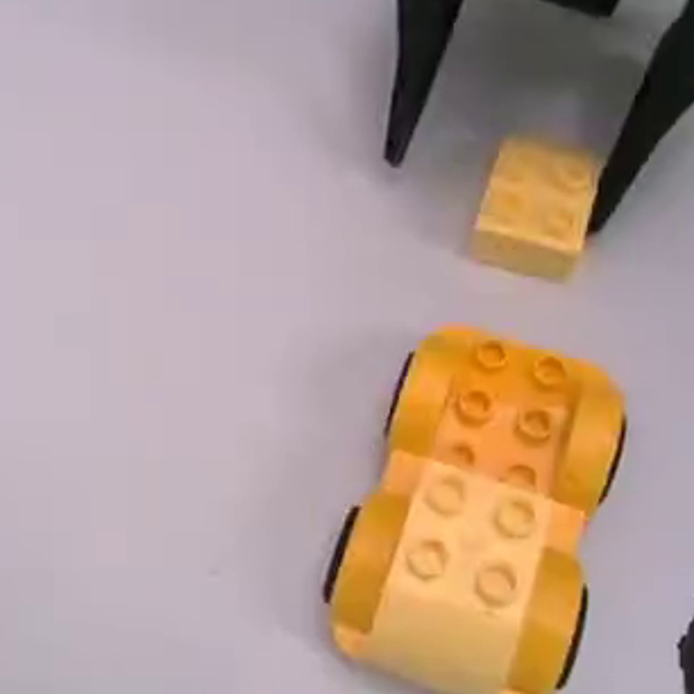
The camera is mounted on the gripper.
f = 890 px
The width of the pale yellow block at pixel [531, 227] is 3.2 cm.
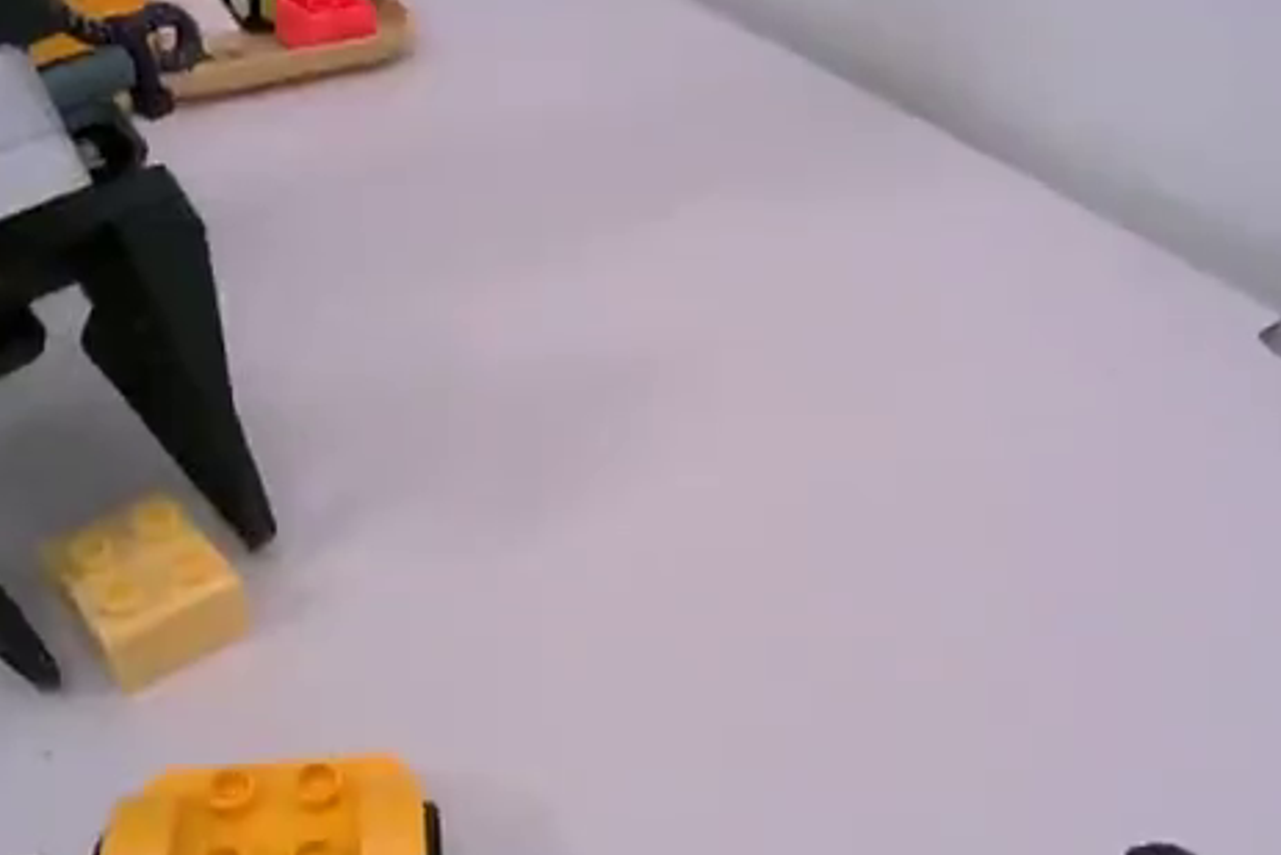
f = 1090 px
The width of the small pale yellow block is 3.2 cm.
